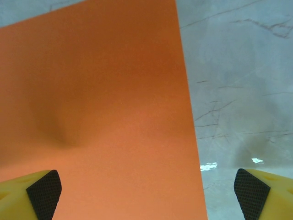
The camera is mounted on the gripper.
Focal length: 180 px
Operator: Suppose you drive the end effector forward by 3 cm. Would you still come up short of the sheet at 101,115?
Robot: No
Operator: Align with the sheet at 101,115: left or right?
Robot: Left
